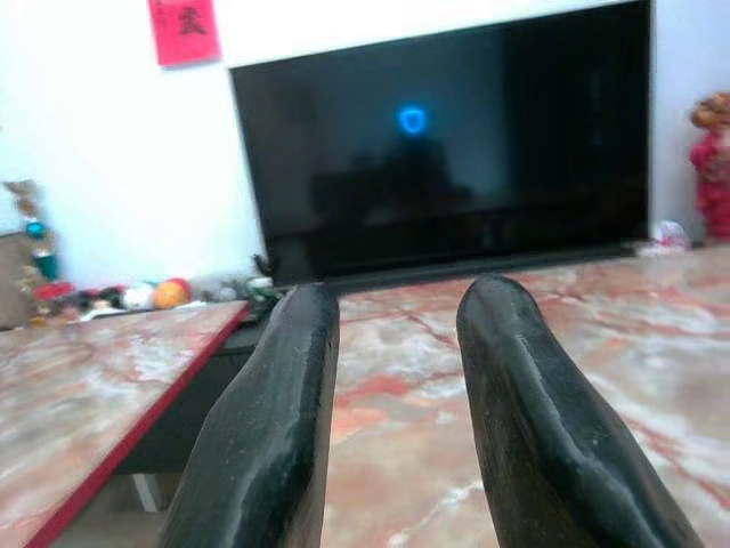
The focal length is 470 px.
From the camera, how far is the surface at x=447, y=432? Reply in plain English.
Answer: The surface at x=447, y=432 appears at a camera distance of 0.410 metres.
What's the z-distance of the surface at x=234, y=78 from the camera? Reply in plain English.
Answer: In this image, the depth of the surface at x=234, y=78 is roughly 1.147 metres.
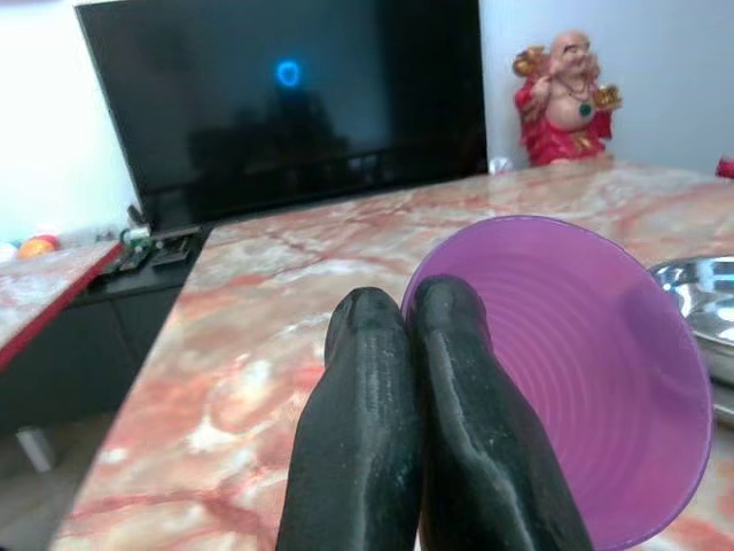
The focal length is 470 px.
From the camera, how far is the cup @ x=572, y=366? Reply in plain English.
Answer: The cup @ x=572, y=366 appears at a camera distance of 0.132 metres.
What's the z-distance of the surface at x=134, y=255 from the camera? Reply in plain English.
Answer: In this image, the depth of the surface at x=134, y=255 is roughly 1.340 metres.
